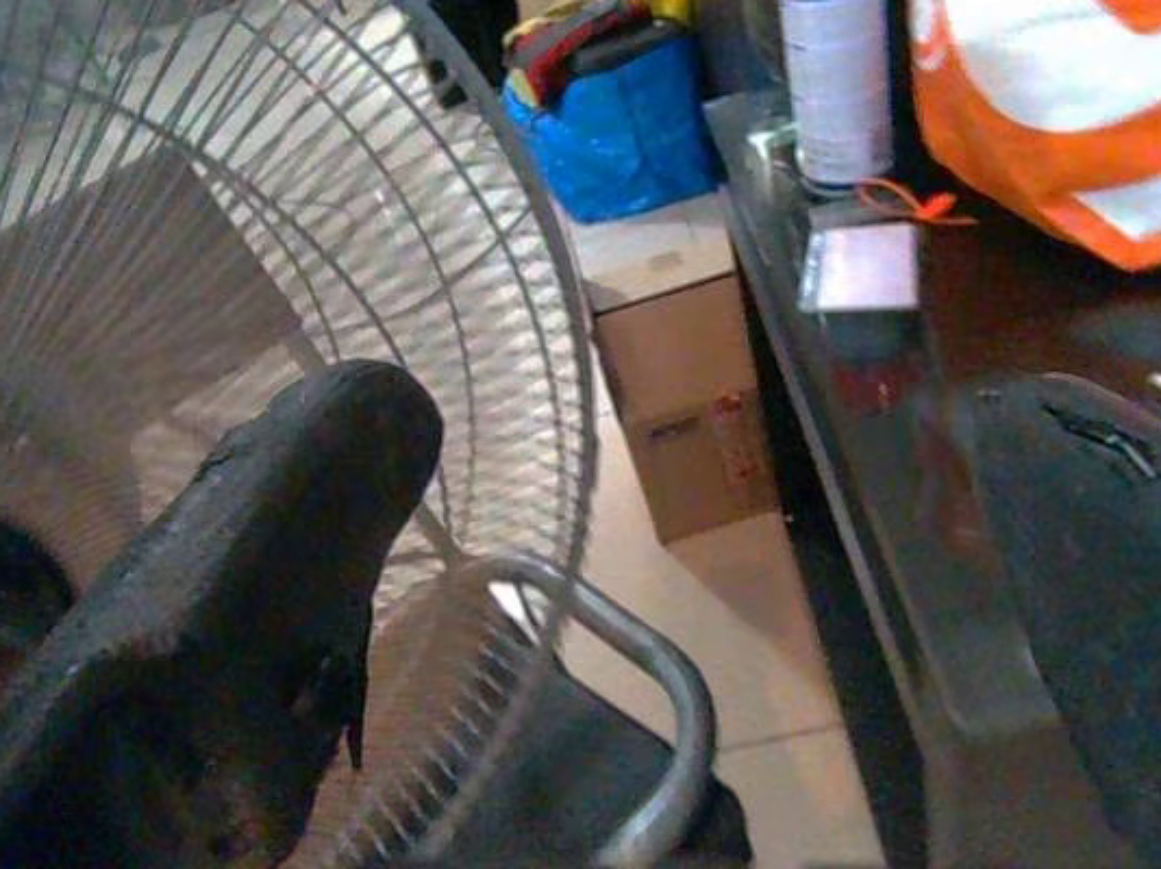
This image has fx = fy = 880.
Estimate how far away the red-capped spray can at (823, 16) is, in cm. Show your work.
True size ~ 5.4 cm
Edge pixels: (782, 19), (886, 12)
Size in the image = sqrt((886 - 782)**2 + (19 - 12)**2) = 104 px
Depth = focal length * true size / size in the image = 880 * 5.4 / 104 = 45.7 cm
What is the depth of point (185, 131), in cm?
25.4
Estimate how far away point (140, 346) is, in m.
0.291
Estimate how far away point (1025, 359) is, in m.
0.399
